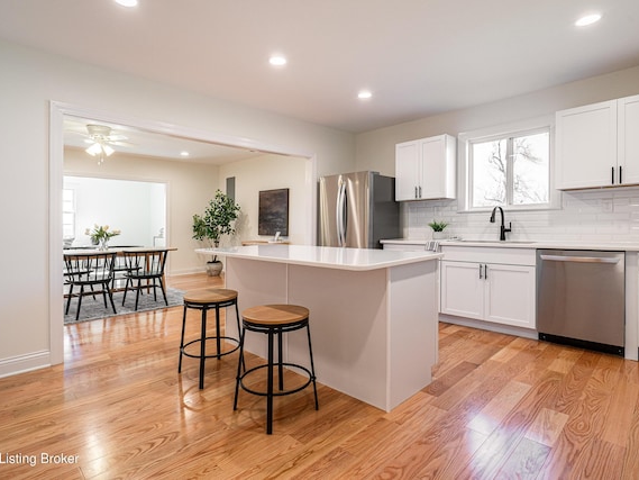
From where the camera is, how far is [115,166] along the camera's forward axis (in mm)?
7038

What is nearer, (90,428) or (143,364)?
(90,428)

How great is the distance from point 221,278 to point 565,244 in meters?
6.23

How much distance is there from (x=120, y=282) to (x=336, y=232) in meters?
4.53

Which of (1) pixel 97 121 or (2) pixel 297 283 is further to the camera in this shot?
(1) pixel 97 121

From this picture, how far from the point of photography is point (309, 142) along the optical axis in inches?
193

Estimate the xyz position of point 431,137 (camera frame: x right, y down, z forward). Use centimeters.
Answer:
(138, -126, 442)

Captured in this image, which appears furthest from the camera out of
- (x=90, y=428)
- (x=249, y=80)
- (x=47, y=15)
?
(x=249, y=80)

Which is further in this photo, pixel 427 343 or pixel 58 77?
pixel 58 77

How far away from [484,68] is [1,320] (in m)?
4.47

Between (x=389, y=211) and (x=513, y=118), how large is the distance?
173 centimetres

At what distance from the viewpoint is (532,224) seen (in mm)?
3863

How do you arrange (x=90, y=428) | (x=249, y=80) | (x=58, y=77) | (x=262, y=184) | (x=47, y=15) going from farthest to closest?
(x=262, y=184), (x=249, y=80), (x=58, y=77), (x=47, y=15), (x=90, y=428)

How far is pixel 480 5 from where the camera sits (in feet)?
7.60

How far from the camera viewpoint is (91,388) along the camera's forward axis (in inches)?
94.4

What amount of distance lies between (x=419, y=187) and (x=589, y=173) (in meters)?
1.70

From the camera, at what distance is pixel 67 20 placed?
243 centimetres

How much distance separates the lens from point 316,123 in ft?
16.2

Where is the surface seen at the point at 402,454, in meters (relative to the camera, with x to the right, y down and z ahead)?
(0.39, 1.02, 1.70)

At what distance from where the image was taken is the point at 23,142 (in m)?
2.71

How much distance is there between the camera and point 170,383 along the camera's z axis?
2457mm

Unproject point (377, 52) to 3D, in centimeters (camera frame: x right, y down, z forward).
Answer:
(48, -154, 293)

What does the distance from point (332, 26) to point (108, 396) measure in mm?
2938
